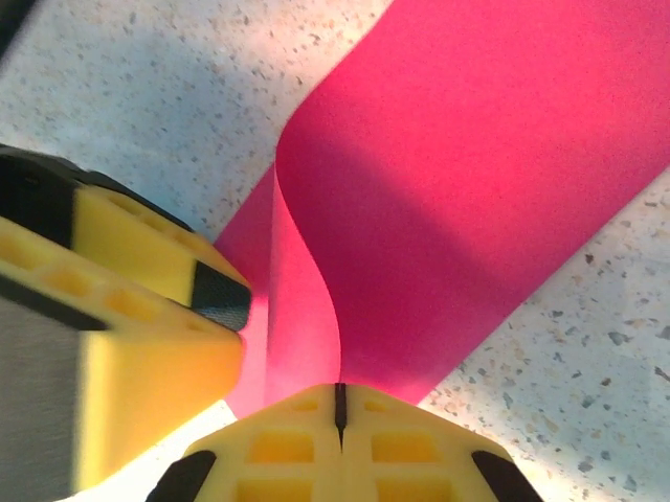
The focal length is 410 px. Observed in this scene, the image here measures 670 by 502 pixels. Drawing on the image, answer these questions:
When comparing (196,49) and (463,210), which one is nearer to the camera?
(463,210)

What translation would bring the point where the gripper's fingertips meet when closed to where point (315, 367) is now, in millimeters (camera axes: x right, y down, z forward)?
(-8, 0, 32)

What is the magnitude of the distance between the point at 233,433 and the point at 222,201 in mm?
112

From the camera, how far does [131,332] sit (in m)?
0.08

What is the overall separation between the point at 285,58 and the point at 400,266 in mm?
90

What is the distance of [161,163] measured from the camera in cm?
18.1

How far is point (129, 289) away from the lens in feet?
0.29

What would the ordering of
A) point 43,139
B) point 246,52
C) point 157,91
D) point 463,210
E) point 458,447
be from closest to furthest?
point 458,447 < point 463,210 < point 246,52 < point 157,91 < point 43,139

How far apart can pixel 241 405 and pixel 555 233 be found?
12.1 centimetres

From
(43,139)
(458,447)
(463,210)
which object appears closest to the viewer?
(458,447)

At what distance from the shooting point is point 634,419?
0.332 ft

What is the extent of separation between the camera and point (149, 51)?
0.615ft

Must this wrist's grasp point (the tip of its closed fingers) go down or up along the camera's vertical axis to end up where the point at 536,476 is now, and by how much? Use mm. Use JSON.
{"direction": "down", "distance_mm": 26}

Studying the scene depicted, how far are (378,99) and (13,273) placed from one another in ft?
0.36

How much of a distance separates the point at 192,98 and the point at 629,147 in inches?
6.24

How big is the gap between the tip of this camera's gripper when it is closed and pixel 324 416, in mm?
20

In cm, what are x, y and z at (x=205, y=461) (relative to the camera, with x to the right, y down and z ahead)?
(-1.9, 3.1, 6.0)

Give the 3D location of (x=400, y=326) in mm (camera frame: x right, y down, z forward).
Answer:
(20, 22, 127)

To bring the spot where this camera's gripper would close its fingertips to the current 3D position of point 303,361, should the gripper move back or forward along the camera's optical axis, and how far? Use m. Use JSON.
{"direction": "forward", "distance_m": 0.033}

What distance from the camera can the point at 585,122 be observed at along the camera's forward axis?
10.8 centimetres

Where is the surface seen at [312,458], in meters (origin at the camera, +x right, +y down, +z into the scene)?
(-0.004, 0.031, 0.062)

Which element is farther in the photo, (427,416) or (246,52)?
(246,52)

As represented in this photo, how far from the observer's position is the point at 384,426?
0.07 m

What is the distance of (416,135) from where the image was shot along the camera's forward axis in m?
0.13

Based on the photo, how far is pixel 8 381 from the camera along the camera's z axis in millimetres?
70

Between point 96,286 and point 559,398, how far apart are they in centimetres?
11.7

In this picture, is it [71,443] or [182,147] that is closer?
[71,443]
